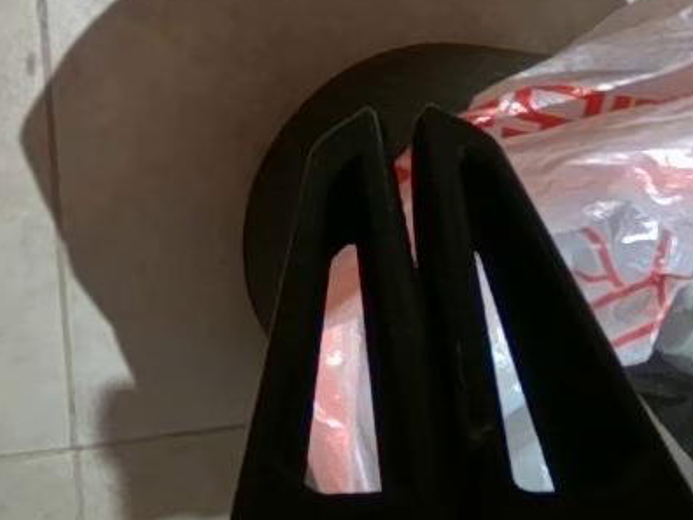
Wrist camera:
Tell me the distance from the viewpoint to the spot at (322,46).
0.551 m
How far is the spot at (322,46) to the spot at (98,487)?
0.248 m
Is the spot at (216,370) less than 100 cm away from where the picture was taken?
Yes
